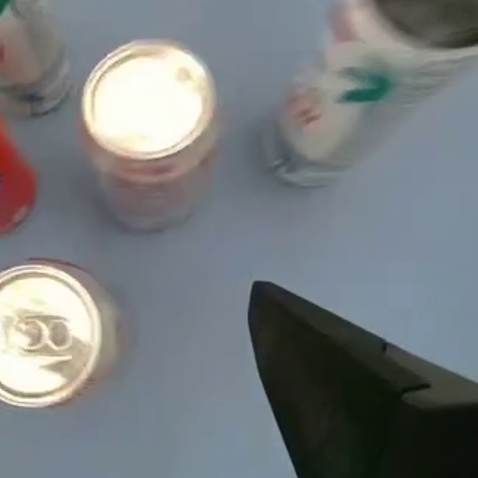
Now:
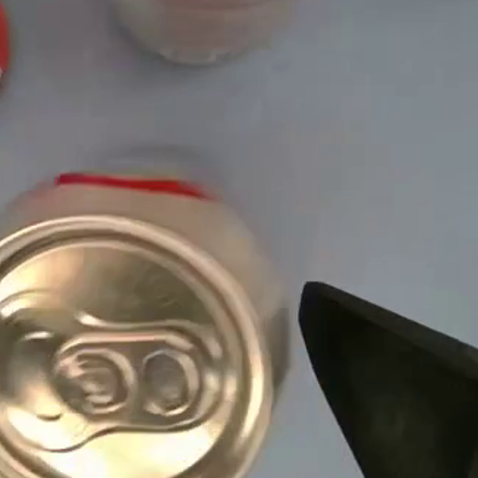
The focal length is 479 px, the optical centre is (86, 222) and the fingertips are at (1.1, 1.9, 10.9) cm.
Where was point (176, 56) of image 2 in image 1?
[125, 221]
